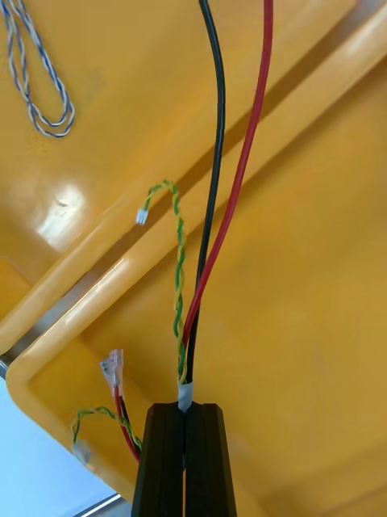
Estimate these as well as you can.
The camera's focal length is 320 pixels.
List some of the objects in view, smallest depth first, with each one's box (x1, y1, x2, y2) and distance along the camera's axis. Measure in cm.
- clear plastic connector: [135, 208, 148, 225], 15.4 cm
- clear plastic connector: [71, 440, 92, 465], 20.8 cm
- blue white twisted wire: [0, 0, 75, 138], 21.0 cm
- yellow plastic tray: [0, 7, 387, 517], 22.9 cm

